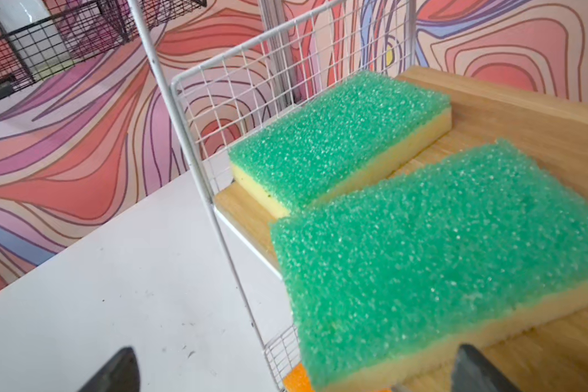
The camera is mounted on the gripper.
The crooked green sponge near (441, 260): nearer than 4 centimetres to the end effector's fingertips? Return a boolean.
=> false
